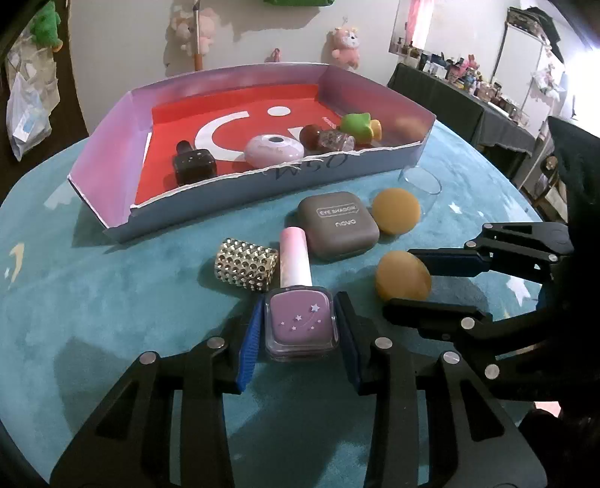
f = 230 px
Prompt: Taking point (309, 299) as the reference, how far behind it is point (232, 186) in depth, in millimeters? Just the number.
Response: 30

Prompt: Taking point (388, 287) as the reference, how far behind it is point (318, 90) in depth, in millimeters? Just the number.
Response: 197

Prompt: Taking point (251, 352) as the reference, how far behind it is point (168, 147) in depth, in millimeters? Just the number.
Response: 137

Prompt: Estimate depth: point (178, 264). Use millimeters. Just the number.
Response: 135

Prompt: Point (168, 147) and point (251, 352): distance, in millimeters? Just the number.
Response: 240

